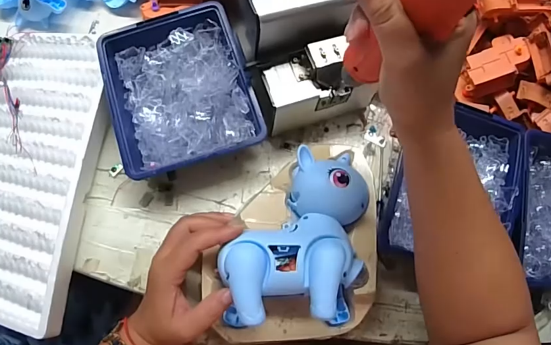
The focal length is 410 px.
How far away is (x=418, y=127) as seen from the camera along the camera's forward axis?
0.237m

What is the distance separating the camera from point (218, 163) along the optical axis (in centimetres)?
43.9

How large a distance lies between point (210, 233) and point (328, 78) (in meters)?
0.183

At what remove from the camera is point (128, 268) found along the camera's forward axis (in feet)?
1.294

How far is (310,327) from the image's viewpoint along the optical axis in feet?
1.165

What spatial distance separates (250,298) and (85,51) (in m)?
0.350

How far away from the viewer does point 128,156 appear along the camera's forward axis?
1.227 ft

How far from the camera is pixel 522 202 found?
364 mm

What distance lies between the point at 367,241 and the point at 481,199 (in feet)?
0.439

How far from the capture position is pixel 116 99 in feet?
1.256

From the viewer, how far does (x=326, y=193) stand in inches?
13.92

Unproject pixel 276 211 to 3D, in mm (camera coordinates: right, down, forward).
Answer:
(1, 36, 373)

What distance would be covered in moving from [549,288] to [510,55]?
0.277 metres

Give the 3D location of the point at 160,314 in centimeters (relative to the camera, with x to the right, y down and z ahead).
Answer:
(-9.6, 12.4, 32.3)

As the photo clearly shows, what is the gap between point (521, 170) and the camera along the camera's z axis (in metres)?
0.372

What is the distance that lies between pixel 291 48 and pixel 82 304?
711mm

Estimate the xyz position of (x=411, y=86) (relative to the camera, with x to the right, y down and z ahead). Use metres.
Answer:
(0.077, -0.046, 0.214)
